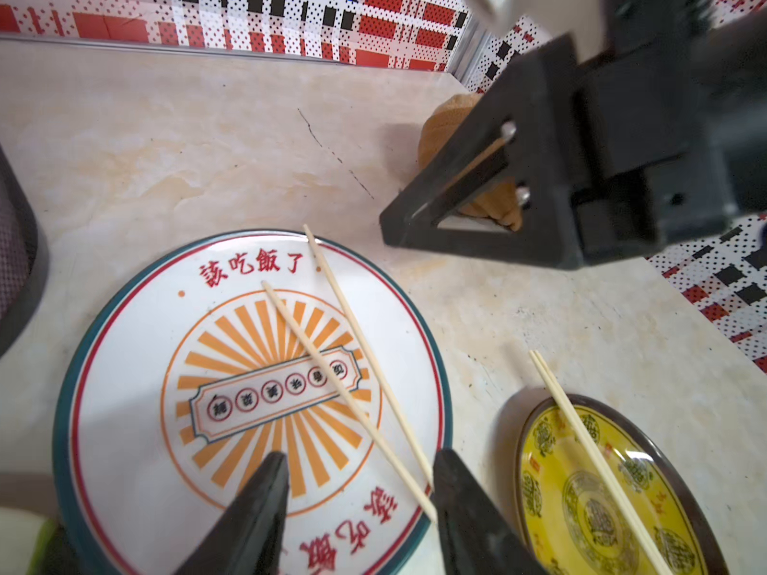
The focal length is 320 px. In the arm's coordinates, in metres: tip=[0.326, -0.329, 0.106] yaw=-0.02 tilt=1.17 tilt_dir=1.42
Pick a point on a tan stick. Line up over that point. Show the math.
Tan stick: pixel (425, 504)
Where the gripper would land: (304, 507)
Gap right in the image ≈ 0.060 m
Gap up in the image ≈ 0.002 m
Image right, in the arm's axes = (cos(yaw), sin(yaw)) = (cos(-0.02), sin(-0.02)) = (1.000, -0.020)
Image up, in the arm's axes = (-sin(yaw), cos(yaw)) = (0.020, 1.000)
Move = gap right × image right + gap up × image up = 0.060 × (1.000, -0.020) + 0.002 × (0.020, 1.000) = (0.060, 0.001) m
New position = tip + move = (0.326, -0.329) + (0.060, 0.001) = (0.386, -0.328) m
Length of the move = √(0.060² + 0.001²) = 0.060 m
Already lined up (within 0.02 m)? 0.060 ≥ 0.02, so no
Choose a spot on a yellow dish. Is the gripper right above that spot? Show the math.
Yellow dish: pixel (579, 535)
Where the gripper would land: (304, 507)
Gap right in the image ≈ 0.174 m
Gap up in the image ≈ -0.008 m
Image right, in the arm's axes = (cos(yaw), sin(yaw)) = (cos(-0.02), sin(-0.02)) = (1.000, -0.020)
Image up, in the arm's axes = (-sin(yaw), cos(yaw)) = (0.020, 1.000)
Move = gap right × image right + gap up × image up = 0.174 × (1.000, -0.020) + (-0.008) × (0.020, 1.000) = (0.174, -0.011) m
New position = tip + move = (0.326, -0.329) + (0.174, -0.011) = (0.500, -0.340) m
Length of the move = √(0.174² + (-0.011)²) = 0.174 m
Lined up (within 0.02 m)? 0.174 ≥ 0.02, so no
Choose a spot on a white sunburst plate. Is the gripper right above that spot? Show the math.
White sunburst plate: pixel (195, 388)
Where the gripper would land: (304, 507)
Gap right in the image ≈ -0.065 m
Gap up in the image ≈ 0.050 m
Image right, in the arm's axes = (cos(yaw), sin(yaw)) = (cos(-0.02), sin(-0.02)) = (1.000, -0.020)
Image up, in the arm's axes = (-sin(yaw), cos(yaw)) = (0.020, 1.000)
Move = gap right × image right + gap up × image up = -0.065 × (1.000, -0.020) + 0.050 × (0.020, 1.000) = (-0.064, 0.051) m
New position = tip + move = (0.326, -0.329) + (-0.064, 0.051) = (0.262, -0.278) m
Length of the move = √((-0.064)² + 0.051²) = 0.082 m
Lined up (within 0.02 m)? 0.082 ≥ 0.02, so no
